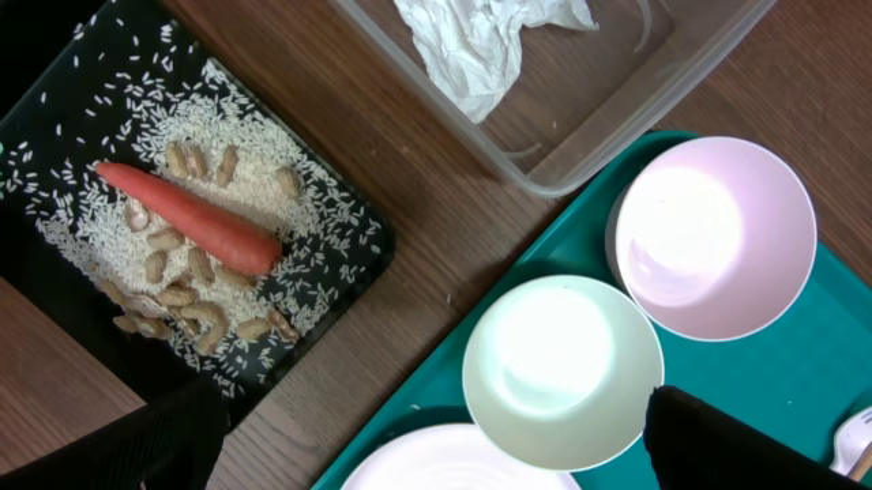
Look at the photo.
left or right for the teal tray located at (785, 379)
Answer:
Right
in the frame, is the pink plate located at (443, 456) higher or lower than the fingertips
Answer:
Lower
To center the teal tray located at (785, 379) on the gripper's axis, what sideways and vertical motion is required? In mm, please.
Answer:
Right 245 millimetres, then down 147 millimetres
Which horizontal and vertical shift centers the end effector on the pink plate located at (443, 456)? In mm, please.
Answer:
Right 5 millimetres, then down 194 millimetres
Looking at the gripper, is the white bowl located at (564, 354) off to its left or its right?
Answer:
Right
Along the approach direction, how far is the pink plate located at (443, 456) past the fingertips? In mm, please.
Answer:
140 millimetres
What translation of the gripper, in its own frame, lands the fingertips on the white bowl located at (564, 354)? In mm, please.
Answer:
Right 86 millimetres, then down 123 millimetres, then forward 163 millimetres
